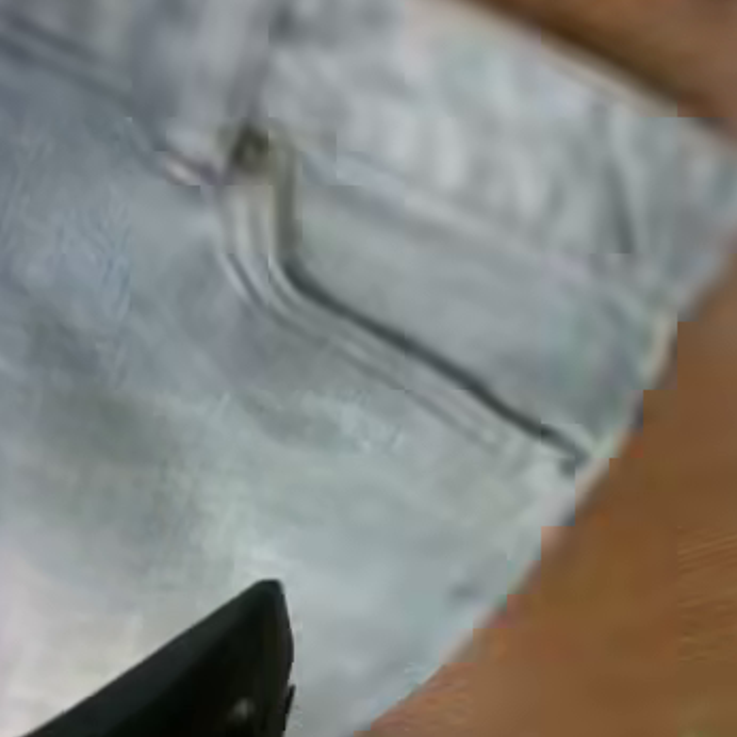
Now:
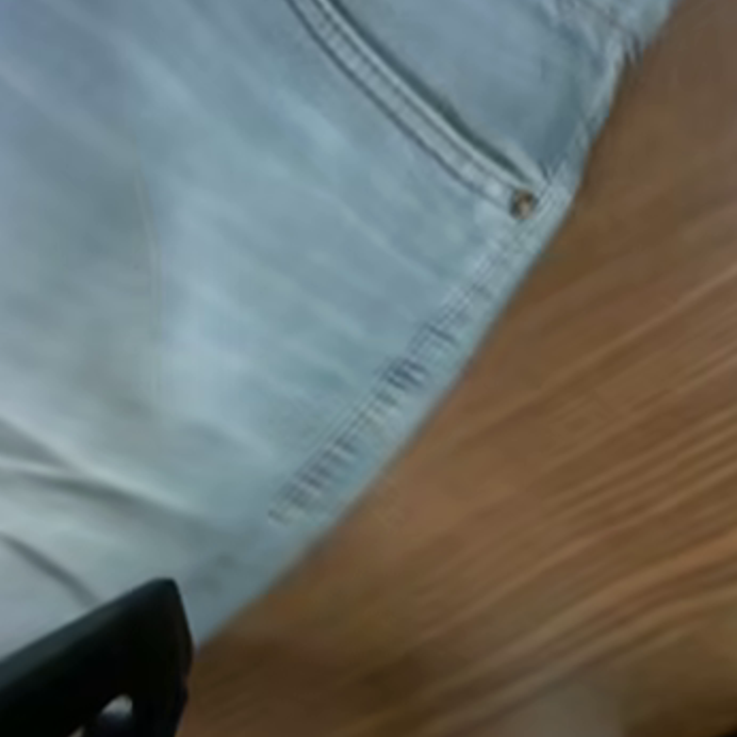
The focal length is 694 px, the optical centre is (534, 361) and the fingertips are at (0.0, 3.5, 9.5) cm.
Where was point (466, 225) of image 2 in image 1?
[518, 489]
